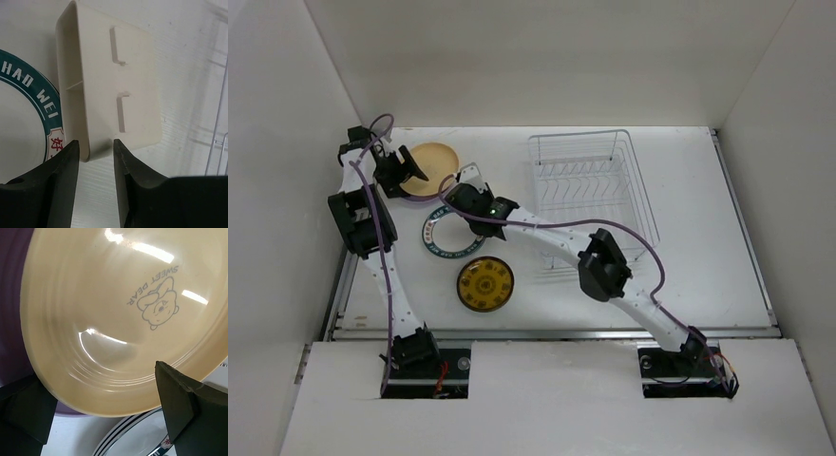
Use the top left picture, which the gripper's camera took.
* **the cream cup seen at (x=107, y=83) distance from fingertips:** 1.9 inches
